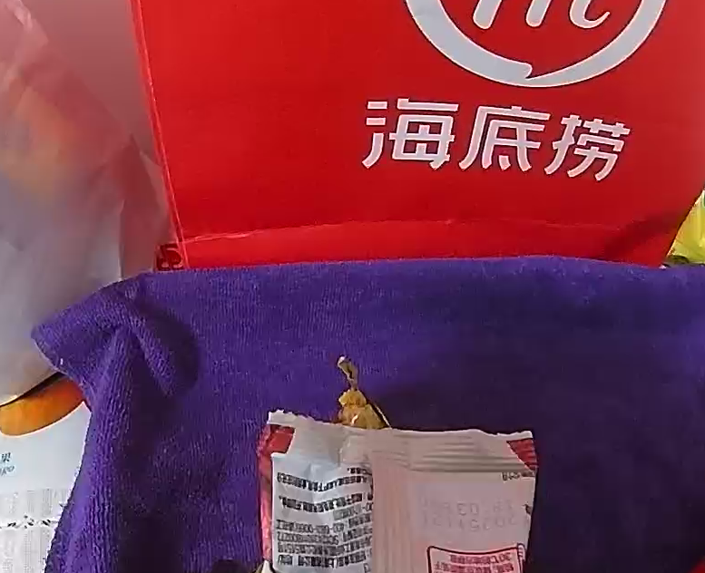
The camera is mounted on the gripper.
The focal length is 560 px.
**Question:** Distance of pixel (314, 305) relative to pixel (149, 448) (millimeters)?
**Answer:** ~81mm

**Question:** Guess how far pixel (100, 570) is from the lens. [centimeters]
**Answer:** Around 12.5cm.

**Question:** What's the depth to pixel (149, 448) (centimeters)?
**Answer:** I'd estimate 16.5cm.

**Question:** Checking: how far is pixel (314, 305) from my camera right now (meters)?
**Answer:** Approximately 0.211m.

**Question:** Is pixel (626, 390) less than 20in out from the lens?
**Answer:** Yes.

